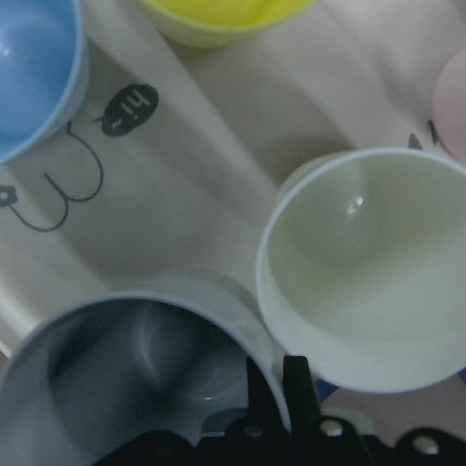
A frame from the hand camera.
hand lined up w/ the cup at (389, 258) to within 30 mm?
No.
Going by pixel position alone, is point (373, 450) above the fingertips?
No.
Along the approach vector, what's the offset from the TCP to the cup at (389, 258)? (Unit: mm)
57 mm.
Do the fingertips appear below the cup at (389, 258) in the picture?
Yes.
